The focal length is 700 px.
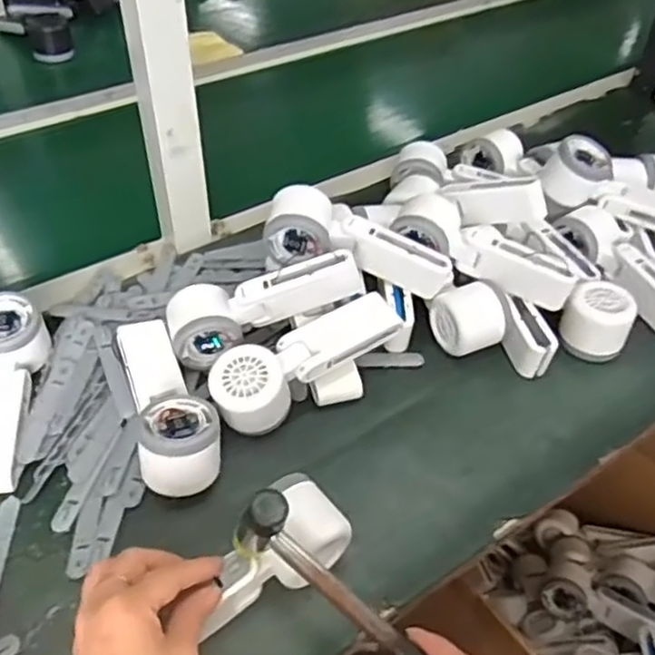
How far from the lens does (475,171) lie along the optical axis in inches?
30.38

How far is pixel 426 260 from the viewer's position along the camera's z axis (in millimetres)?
609

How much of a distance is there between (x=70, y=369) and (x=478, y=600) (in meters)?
0.387

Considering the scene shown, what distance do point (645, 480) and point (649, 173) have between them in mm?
430

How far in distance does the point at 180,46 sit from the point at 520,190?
330 millimetres

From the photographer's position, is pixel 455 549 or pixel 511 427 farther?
pixel 511 427

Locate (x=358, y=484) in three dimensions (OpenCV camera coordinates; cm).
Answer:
(2.4, 12.1, 53.6)

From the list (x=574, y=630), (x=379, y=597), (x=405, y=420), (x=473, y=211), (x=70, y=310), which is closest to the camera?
(x=379, y=597)

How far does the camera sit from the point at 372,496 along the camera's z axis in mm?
528

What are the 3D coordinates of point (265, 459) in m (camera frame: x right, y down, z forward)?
(-0.049, 0.104, 0.548)

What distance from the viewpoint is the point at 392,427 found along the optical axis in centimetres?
57.2

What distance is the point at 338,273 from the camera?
0.587 metres

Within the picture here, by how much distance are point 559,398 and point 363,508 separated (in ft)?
0.683

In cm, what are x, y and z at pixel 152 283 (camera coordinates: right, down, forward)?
(-16.8, -4.2, 67.2)

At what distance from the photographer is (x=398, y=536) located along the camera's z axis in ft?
1.656

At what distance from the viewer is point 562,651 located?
2.829 ft

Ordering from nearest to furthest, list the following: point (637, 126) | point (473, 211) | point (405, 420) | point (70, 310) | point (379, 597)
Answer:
point (379, 597), point (405, 420), point (70, 310), point (473, 211), point (637, 126)

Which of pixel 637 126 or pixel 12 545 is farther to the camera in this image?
pixel 637 126

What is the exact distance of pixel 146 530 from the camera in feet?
1.648

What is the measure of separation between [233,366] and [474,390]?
21.3 centimetres

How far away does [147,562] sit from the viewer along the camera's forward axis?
15.97 inches

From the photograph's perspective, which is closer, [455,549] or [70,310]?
[455,549]

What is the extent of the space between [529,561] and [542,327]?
553 mm
